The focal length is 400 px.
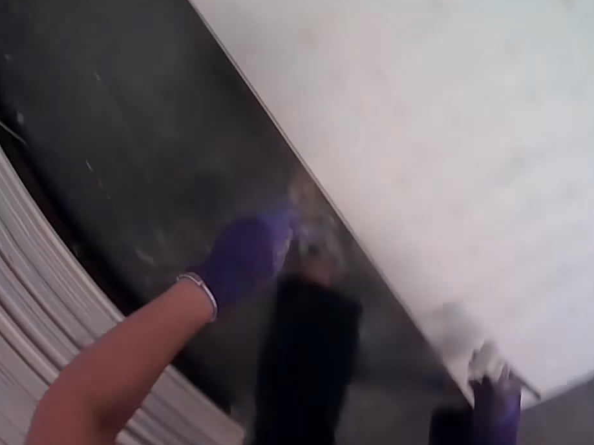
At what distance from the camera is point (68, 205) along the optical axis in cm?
92.8

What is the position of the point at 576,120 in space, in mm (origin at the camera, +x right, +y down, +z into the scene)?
(326, -129, 378)

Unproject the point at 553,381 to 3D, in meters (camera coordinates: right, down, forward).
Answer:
(0.439, 0.280, 0.548)

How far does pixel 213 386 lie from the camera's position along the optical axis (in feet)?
3.574

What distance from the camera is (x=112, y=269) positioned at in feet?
3.286

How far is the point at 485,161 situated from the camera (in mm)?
430

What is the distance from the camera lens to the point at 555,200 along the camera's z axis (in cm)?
42.6

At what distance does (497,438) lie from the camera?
39.9 centimetres

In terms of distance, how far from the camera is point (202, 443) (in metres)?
0.878

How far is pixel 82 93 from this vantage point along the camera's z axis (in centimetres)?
79.5

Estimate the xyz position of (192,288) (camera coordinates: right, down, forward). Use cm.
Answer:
(-11.2, 6.7, 40.7)

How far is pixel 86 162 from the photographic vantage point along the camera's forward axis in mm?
889
